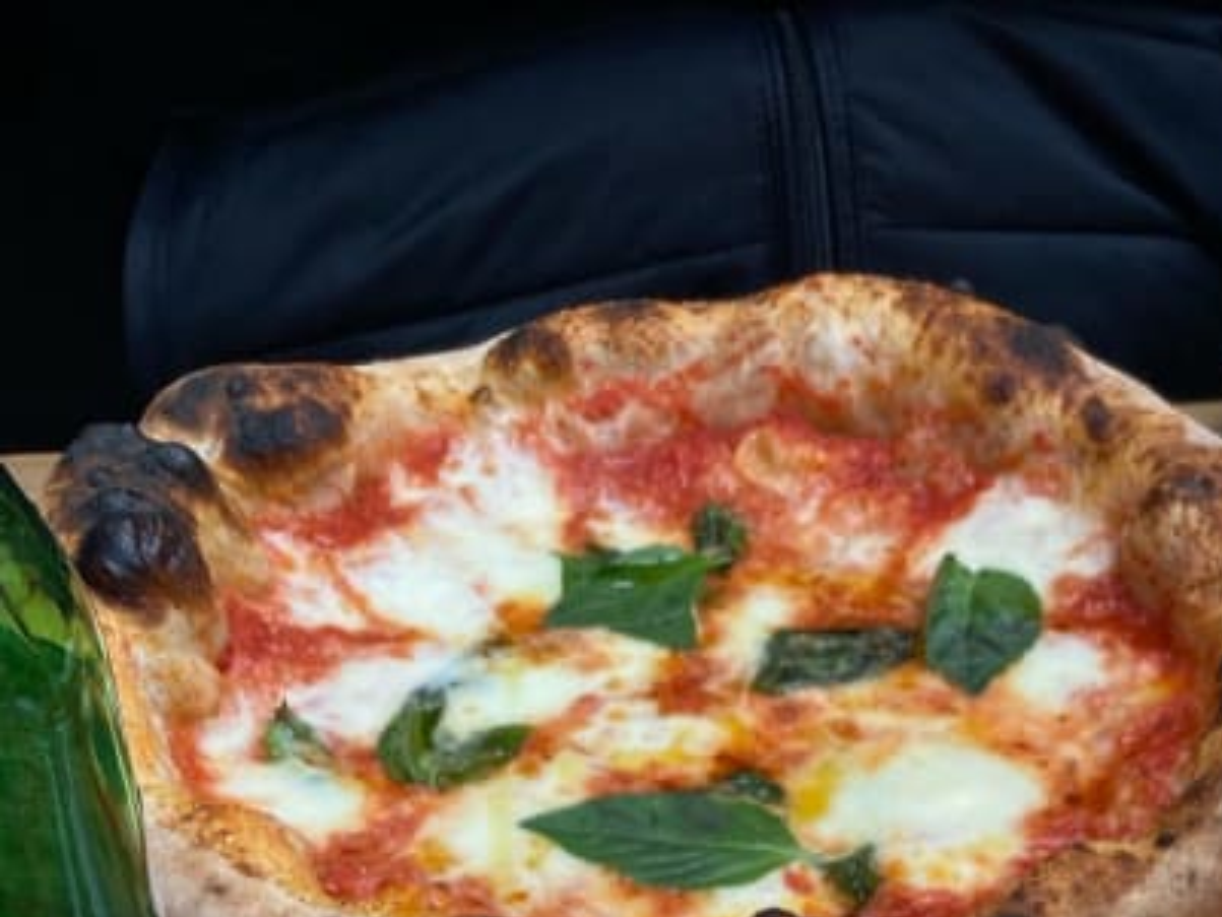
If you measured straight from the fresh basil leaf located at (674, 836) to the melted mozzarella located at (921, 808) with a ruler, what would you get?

6.2 centimeters

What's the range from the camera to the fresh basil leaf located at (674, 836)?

82.7 centimeters

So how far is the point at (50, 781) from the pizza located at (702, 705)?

22.1 centimeters

